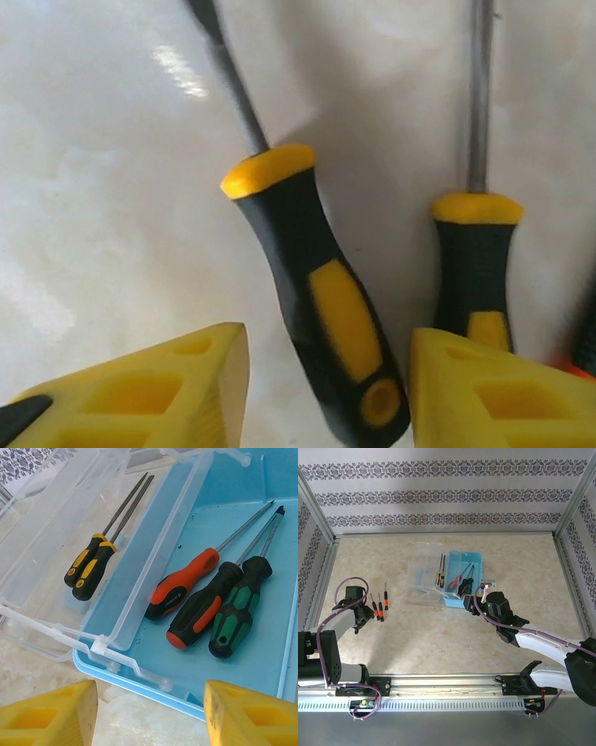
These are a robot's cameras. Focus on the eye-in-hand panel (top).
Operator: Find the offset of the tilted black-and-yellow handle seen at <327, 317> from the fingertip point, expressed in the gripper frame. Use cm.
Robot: left 0.0 centimeters, then up 1.0 centimeters, then back 0.1 centimeters
